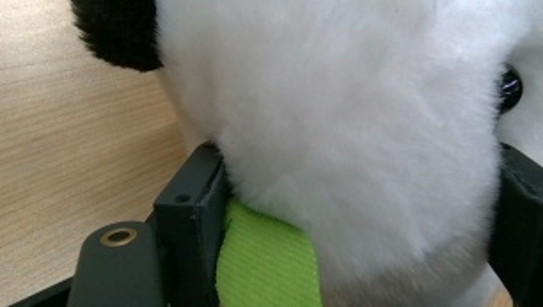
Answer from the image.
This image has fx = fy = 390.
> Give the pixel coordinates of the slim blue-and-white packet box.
Not in frame
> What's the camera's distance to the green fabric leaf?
83 millimeters
